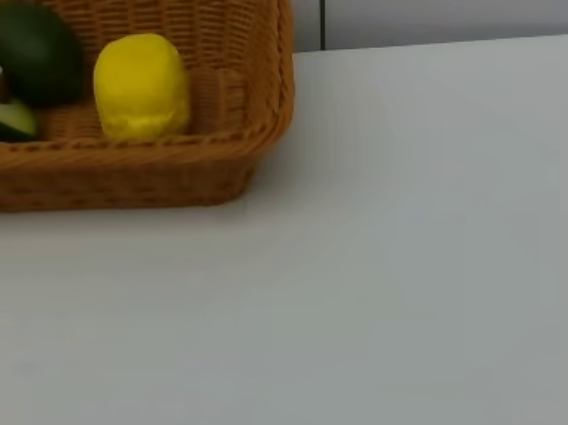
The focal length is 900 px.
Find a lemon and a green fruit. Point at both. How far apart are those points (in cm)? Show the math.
Lemon: pixel (140, 81), depth ≈ 53.8 cm
Green fruit: pixel (38, 51), depth ≈ 58.7 cm
Gap in the image plane ≈ 8.0 cm
Depth gap = 58.7 − 53.8 = 4.9 cm
Distance = √(gap in the image plane² + depth gap²) = √(8.0² + 4.9²) = 9.4 cm
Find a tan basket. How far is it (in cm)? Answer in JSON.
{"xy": [230, 24], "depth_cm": 64.1}
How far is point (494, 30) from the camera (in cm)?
68.2
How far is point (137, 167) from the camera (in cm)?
49.9
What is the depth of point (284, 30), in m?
0.585
